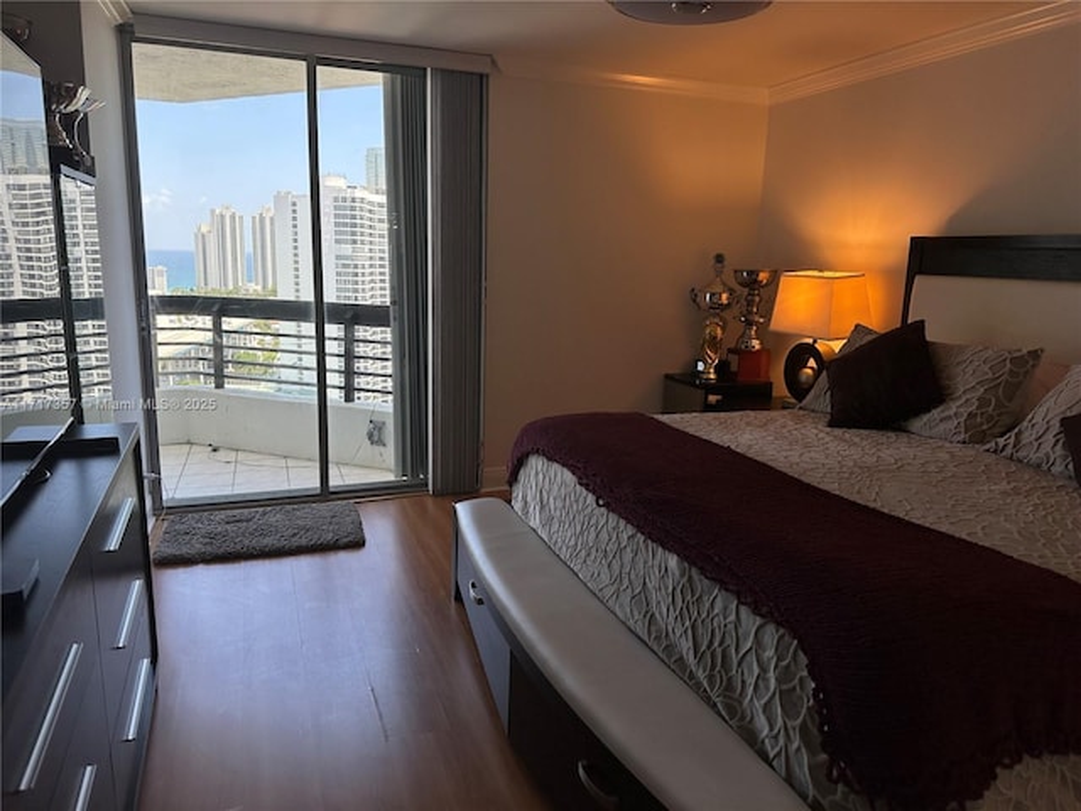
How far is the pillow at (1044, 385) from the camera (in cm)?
280.9
